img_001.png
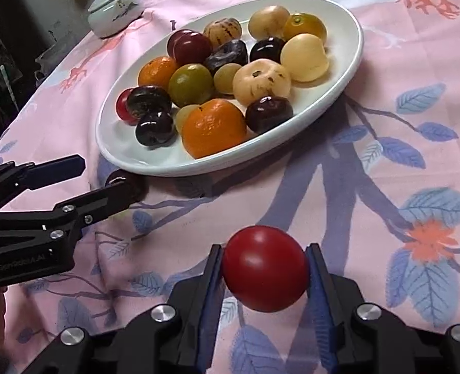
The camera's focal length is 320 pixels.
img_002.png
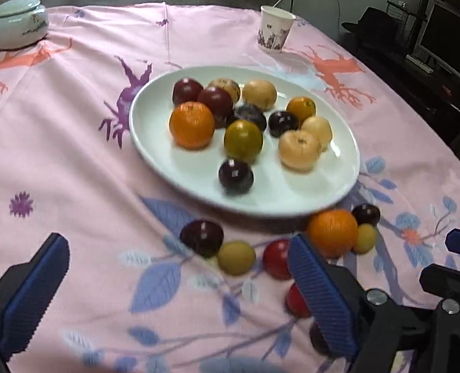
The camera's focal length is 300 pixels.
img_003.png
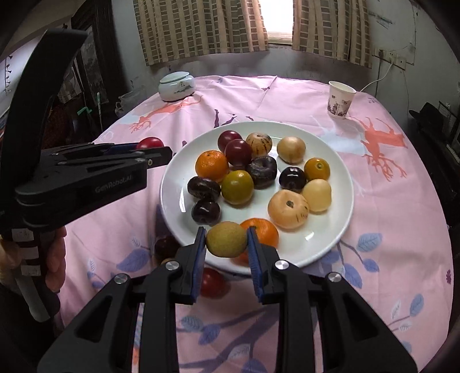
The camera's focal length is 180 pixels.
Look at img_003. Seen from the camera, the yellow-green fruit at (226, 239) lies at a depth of 11 cm.
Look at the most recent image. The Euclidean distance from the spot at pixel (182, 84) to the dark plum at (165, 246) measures 53 cm.
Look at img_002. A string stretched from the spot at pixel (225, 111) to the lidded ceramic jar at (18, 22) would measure 45 cm.
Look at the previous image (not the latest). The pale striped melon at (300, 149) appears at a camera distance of 29 cm.
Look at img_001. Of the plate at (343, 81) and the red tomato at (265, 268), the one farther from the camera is the plate.
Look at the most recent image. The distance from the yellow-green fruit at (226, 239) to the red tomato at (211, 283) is 7 cm.
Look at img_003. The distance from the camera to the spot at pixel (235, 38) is 76 cm.
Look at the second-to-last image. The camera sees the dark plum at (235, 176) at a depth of 26 cm.
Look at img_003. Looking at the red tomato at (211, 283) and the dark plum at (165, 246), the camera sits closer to the red tomato.
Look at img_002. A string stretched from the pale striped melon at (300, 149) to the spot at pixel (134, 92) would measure 23 cm.
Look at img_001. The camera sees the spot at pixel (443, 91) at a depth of 18 cm.
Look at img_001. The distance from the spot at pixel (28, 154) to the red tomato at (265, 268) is 45 cm.
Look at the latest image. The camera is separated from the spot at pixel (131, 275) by 17 cm.
